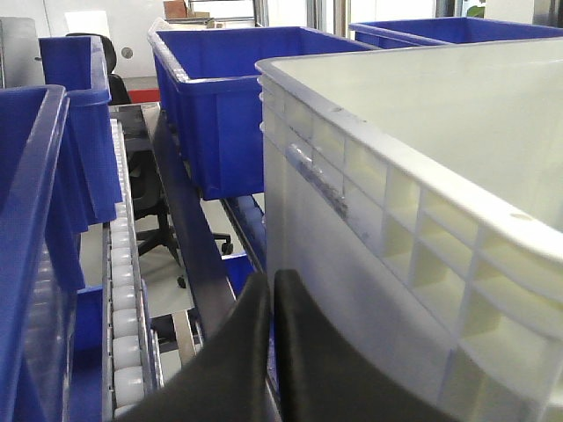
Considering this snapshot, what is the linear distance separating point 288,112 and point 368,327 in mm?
140

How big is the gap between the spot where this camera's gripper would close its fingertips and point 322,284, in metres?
0.175

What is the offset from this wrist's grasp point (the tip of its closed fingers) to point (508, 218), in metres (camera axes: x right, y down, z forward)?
(0.070, -0.023, 0.007)

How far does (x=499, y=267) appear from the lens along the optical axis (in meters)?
0.125

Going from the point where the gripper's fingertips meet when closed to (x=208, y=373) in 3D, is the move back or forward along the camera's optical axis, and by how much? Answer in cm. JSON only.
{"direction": "back", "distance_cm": 4.9}

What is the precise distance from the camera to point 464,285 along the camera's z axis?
152mm

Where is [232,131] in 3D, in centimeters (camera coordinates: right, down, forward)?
(-4.8, -8.0, 56.6)

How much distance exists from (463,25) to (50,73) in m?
0.918

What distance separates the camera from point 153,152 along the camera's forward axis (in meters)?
0.758

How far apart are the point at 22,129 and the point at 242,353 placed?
44.4 centimetres

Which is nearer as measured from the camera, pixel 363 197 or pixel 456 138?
pixel 363 197

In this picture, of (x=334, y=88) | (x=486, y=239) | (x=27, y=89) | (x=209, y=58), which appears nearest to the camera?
(x=486, y=239)

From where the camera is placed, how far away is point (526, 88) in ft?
1.376

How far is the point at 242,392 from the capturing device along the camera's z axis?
6.5 centimetres

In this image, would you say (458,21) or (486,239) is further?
(458,21)

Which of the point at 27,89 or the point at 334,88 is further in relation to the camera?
the point at 27,89

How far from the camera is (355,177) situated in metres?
0.204

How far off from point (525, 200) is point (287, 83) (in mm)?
345

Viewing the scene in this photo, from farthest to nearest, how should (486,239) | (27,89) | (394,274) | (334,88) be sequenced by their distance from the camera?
1. (27,89)
2. (334,88)
3. (394,274)
4. (486,239)

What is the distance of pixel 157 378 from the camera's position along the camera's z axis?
379mm

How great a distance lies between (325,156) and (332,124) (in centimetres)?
2.5

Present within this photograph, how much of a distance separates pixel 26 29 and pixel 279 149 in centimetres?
64.3

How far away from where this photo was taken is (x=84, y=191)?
0.521 metres

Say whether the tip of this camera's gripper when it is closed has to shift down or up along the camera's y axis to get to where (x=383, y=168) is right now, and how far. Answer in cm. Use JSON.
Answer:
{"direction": "up", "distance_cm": 4.0}

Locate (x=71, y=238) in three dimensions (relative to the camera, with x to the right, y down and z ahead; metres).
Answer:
(-0.184, 0.043, 0.407)

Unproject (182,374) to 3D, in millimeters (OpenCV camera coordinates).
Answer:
(-14, 30, 71)

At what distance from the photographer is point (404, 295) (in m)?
0.190
